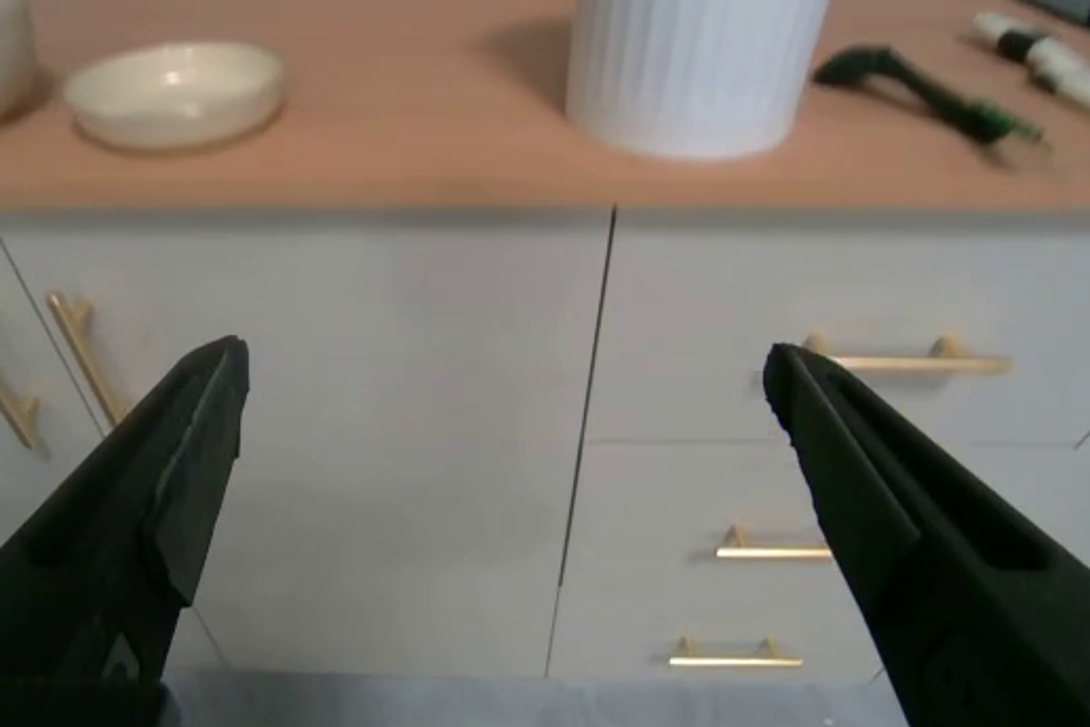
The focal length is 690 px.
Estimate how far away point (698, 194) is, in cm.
34.6
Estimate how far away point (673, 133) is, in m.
0.348
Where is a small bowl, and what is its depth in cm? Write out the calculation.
Position in the image: (199, 108)
Edge pixels: (66, 97), (281, 97)
Span in pixels = 281 - 66 = 215 px
True span ≈ 11.6 cm
Depth = focal length * true span / span in pixels = 690 * 11.6 / 215 = 37.2 cm
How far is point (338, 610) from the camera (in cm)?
66.9
